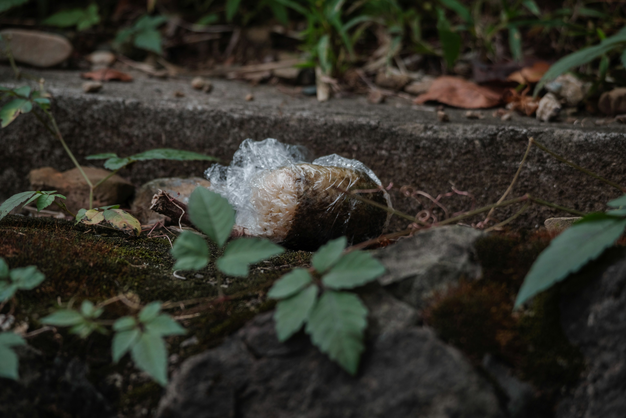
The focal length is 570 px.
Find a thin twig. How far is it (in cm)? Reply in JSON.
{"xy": [514, 179], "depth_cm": 32.3}
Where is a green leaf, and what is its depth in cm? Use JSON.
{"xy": [171, 155], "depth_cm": 44.0}
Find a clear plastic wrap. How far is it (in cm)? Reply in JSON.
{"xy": [300, 195], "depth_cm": 38.6}
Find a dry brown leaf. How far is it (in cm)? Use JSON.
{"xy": [460, 94], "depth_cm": 53.7}
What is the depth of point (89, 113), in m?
0.504
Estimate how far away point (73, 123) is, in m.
0.506
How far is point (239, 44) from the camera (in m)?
0.717
